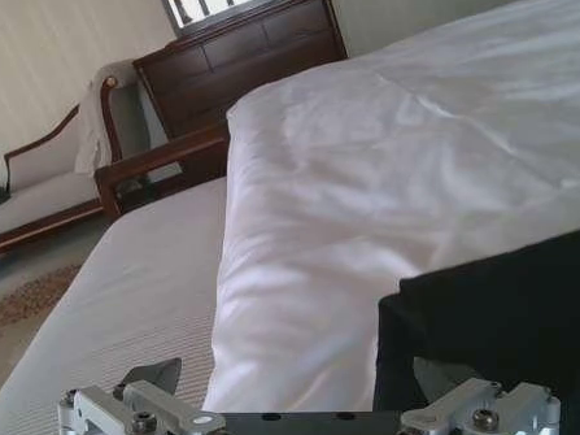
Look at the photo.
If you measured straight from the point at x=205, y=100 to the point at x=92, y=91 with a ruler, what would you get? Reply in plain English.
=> That's roughly 62.3 centimeters.
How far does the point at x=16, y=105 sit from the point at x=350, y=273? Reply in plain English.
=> It's about 358.8 centimeters.
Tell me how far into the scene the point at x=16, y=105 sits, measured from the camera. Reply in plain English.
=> I'd estimate 335.2 centimeters.
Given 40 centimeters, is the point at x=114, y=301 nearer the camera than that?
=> no
